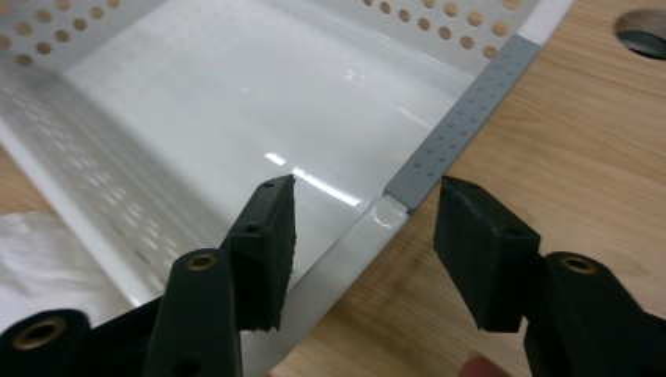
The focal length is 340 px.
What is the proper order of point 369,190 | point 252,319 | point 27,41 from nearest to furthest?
point 252,319 < point 369,190 < point 27,41

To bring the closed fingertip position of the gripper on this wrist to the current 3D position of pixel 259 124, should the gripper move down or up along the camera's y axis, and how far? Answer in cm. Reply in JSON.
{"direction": "up", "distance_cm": 4.9}

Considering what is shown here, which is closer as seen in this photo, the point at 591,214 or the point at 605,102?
the point at 591,214

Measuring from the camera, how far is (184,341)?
0.050 meters

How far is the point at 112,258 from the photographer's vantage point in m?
0.104

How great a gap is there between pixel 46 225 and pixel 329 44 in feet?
0.648

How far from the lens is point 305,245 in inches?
6.96

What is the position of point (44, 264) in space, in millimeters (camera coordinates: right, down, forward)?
(-113, 30, 133)

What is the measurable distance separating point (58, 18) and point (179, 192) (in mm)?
166

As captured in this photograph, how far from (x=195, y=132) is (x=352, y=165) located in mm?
105

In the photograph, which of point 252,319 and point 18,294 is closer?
point 252,319

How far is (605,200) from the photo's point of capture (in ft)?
0.565

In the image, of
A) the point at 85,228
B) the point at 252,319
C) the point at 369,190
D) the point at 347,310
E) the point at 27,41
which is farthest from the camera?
the point at 27,41

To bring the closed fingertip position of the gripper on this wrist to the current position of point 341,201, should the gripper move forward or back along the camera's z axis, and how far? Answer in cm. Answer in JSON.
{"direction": "forward", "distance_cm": 7.4}

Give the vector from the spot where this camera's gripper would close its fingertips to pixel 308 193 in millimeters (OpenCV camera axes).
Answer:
(-22, -6, 78)

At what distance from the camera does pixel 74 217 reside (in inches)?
4.57

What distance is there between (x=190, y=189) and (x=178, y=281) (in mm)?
149

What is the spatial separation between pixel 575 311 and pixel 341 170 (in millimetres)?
147

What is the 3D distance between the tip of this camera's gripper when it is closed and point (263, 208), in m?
0.039

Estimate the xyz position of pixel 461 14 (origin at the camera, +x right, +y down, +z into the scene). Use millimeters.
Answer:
(76, -103, 199)

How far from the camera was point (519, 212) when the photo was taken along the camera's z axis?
174 mm

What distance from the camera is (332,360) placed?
152mm

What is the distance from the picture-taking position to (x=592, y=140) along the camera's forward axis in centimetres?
18.9

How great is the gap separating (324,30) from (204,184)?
0.143m

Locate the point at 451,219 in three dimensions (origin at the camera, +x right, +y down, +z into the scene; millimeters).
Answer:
(32, 8, 92)

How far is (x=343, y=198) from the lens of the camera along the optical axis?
0.614 ft

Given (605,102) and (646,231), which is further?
(605,102)
